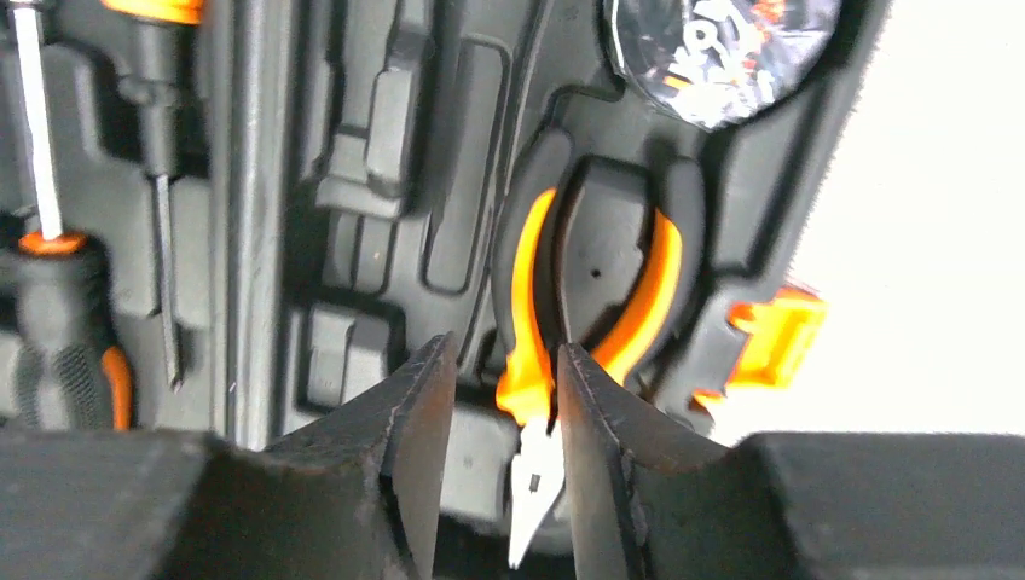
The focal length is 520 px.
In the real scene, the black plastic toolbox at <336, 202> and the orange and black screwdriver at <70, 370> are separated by 11.0 centimetres, point to point.
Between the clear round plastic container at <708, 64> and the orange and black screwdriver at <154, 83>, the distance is 14.6 centimetres.
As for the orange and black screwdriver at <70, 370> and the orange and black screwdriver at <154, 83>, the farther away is the orange and black screwdriver at <70, 370>.
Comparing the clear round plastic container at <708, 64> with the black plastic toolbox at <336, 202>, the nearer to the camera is the clear round plastic container.
